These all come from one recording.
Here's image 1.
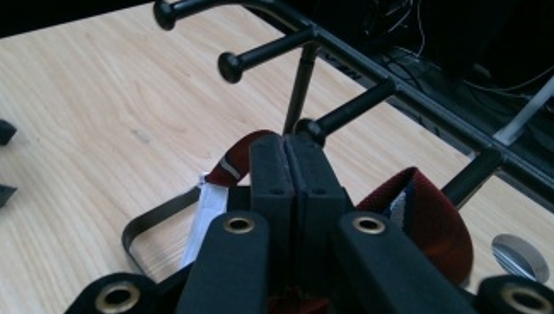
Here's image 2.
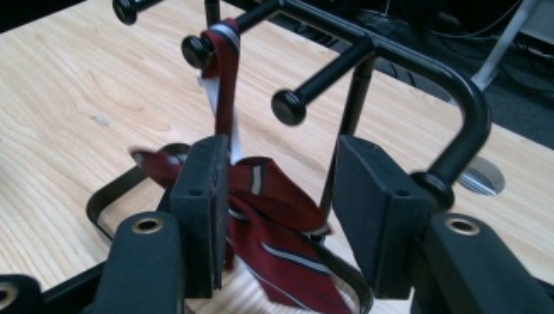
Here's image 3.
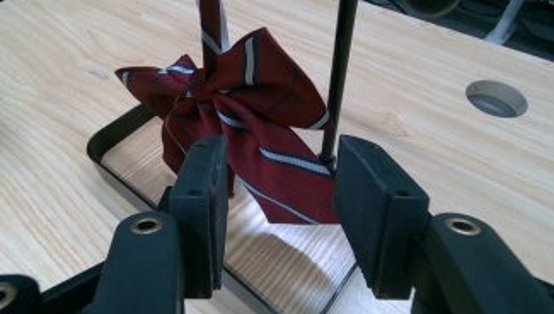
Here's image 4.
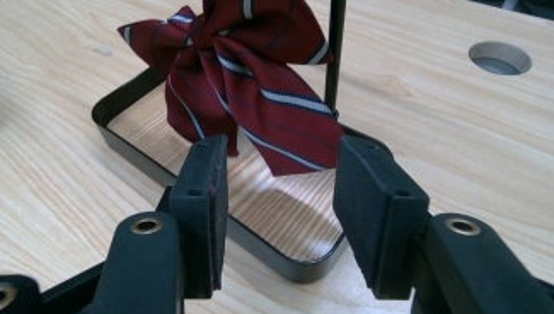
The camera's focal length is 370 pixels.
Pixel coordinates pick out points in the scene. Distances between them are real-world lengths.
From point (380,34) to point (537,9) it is 1.564m.
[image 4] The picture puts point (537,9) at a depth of 1.528m.
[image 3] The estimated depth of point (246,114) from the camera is 0.176m.
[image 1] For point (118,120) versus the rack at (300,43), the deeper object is point (118,120).
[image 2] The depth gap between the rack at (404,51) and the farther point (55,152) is 0.192m.
